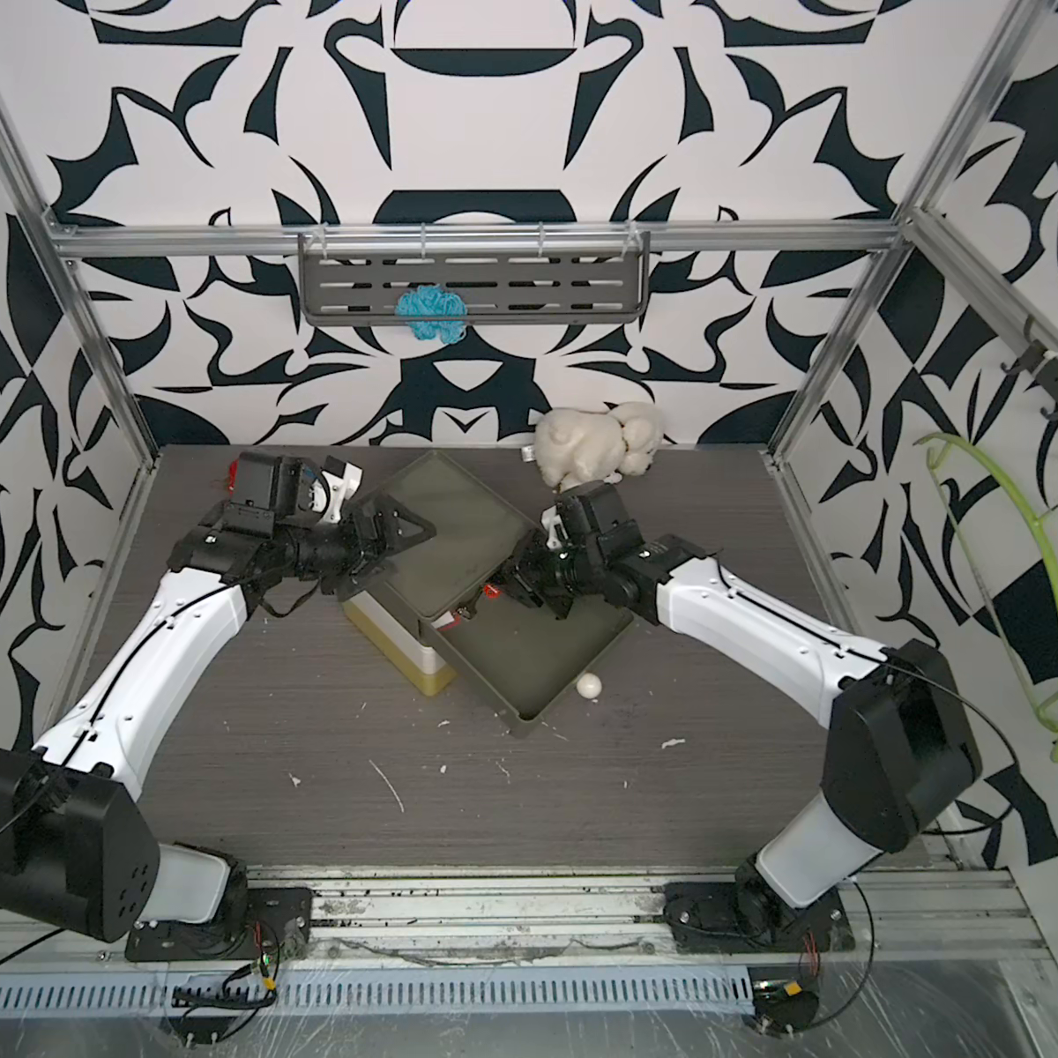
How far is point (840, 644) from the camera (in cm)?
49.5
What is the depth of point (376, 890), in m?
0.78
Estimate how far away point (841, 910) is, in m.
0.76
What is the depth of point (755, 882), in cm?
66.9
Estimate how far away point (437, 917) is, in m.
0.76
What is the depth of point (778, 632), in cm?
52.8
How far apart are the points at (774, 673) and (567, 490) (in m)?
0.27
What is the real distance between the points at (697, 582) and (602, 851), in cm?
40.6
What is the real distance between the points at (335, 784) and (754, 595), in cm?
56.0
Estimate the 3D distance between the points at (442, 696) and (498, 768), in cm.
12.1
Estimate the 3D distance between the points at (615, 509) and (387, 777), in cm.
45.8
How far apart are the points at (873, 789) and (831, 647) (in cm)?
9.9
